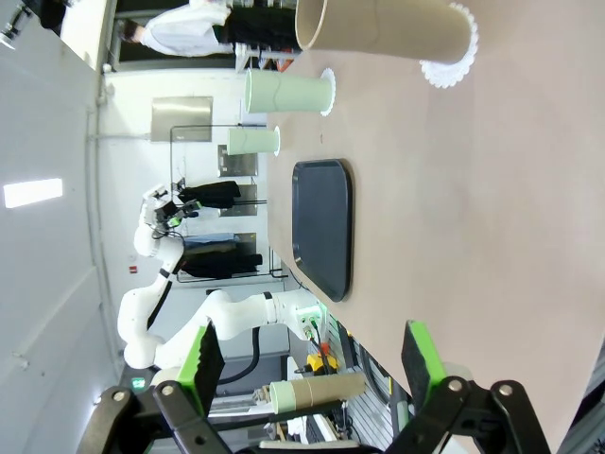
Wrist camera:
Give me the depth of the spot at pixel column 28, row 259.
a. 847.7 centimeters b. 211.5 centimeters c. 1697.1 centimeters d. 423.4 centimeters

b.

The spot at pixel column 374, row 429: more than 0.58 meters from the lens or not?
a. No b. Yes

b.

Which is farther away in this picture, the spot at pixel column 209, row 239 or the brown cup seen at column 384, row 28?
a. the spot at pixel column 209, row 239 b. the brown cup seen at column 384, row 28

a.

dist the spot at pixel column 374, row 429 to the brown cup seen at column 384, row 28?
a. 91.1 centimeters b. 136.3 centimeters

a.

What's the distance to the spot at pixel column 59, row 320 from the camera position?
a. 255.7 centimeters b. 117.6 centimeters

a.

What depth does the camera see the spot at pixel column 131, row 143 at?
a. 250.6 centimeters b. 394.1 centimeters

b.

